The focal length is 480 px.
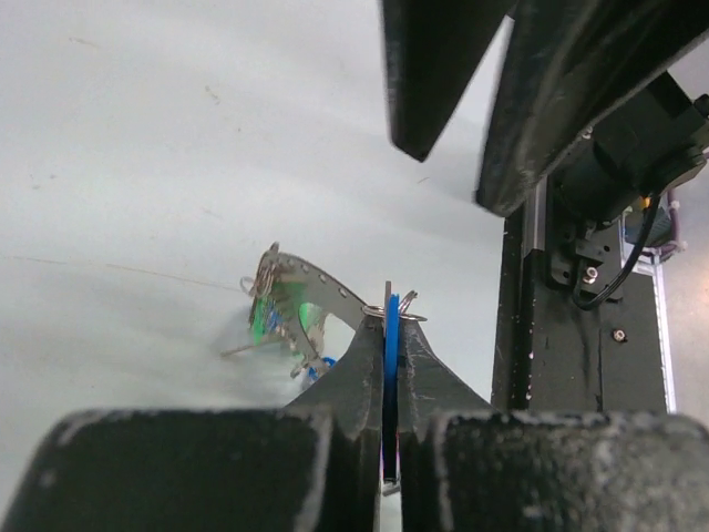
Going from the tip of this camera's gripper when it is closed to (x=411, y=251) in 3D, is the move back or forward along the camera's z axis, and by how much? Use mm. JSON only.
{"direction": "forward", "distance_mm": 238}

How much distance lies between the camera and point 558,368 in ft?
1.167

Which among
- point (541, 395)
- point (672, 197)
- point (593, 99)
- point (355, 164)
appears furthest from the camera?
point (672, 197)

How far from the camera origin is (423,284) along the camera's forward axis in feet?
1.228

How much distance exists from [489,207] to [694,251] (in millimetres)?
450

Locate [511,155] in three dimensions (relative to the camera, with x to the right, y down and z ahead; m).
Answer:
(0.031, -0.022, 0.091)

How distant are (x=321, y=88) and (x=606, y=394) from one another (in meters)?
0.362

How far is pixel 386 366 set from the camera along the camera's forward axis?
103 mm

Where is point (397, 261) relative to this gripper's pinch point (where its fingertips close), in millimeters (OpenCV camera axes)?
(22, -23, 231)

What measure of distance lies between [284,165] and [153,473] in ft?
1.263

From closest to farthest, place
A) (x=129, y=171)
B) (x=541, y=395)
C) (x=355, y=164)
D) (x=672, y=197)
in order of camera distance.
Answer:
(x=541, y=395), (x=129, y=171), (x=355, y=164), (x=672, y=197)

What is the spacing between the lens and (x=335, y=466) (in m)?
0.041

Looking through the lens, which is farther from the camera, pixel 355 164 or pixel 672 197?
pixel 672 197

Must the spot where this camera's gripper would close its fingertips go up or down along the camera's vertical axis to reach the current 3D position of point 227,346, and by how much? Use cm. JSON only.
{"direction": "down", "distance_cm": 3.5}

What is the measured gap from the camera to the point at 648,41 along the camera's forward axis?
0.296 feet

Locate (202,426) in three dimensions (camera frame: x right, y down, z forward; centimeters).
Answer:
(-1.1, 1.2, 3.5)

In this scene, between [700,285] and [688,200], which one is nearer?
[700,285]

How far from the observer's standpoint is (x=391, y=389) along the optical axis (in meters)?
0.094

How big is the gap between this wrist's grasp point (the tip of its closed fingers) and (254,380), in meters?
0.196

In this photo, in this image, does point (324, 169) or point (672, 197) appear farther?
point (672, 197)

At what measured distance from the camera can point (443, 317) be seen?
0.364 m

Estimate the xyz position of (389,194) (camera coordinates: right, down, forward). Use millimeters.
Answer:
(31, -61, 409)

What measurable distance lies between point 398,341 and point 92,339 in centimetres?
26.8

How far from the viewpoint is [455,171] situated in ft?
1.422

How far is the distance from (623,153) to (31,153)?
435 mm

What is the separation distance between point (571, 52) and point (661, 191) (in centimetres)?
32.3

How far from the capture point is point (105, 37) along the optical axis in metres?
0.433
